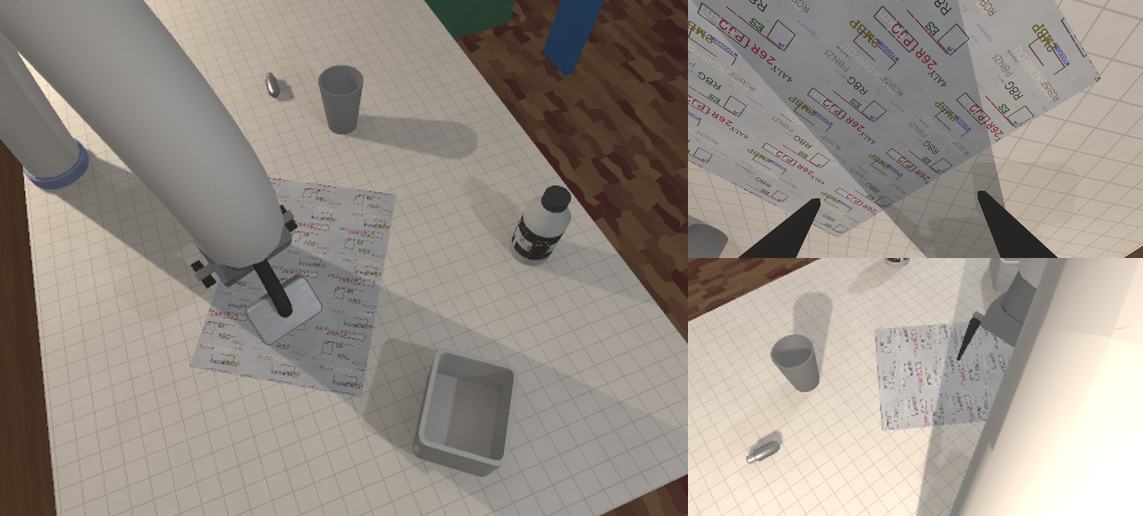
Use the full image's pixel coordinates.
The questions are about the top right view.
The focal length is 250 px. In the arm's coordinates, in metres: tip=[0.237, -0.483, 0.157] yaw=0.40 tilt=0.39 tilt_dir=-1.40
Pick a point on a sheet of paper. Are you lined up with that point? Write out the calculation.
Sheet of paper: at (867, 93)
Going straight down, the gripper lands at: (907, 139)
Gap right in the picture ~ -0.026 m
Gap up in the picture ~ 0.041 m
Picture right, in the arm's axes = (cos(yaw), sin(yaw)) = (cos(0.40), sin(0.40)) = (0.921, 0.389)
Picture up, in the arm's axes = (-sin(yaw), cos(yaw)) = (-0.389, 0.921)
Move = gap right * picture right + gap up * picture up = -0.026 * (0.921, 0.389) + 0.041 * (-0.389, 0.921) = (-0.040, 0.028) m
New position = tip + move = (0.237, -0.483) + (-0.040, 0.028) = (0.197, -0.455) m
Length of the move = sqrt((-0.040)**2 + 0.028**2) = 0.049 m
Lined up (within 0.02 m)? 0.049 >= 0.02, so no
